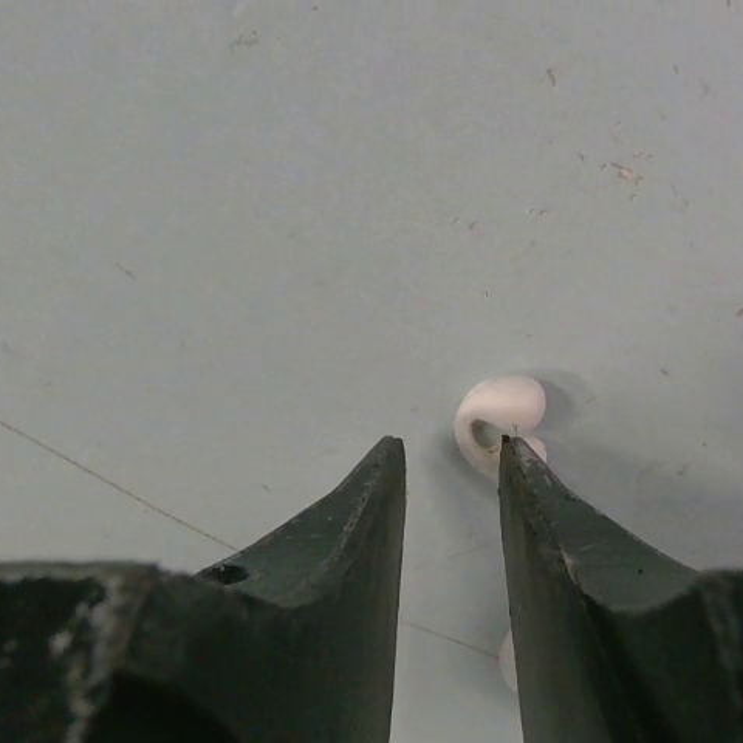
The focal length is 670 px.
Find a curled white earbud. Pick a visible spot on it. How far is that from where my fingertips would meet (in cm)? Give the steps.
Where the fingertips would meet: pixel (450, 451), depth ≈ 14.9 cm
Curled white earbud: pixel (503, 403), depth ≈ 16.6 cm
Ahead = object depth - fingertip depth = 16.6 - 14.9 = 1.7 cm
Right of the fingertips ≈ 1.3 cm
Down from the fingertips ≈ -1.0 cm
Straight-line distance = sqrt(ahead^2 + right^2 + down^2) = sqrt(1.7^2 + 1.3^2 + (-1.0)^2) = 2.4 cm
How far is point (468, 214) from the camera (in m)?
0.158
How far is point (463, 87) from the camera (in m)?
0.152
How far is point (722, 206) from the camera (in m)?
0.178
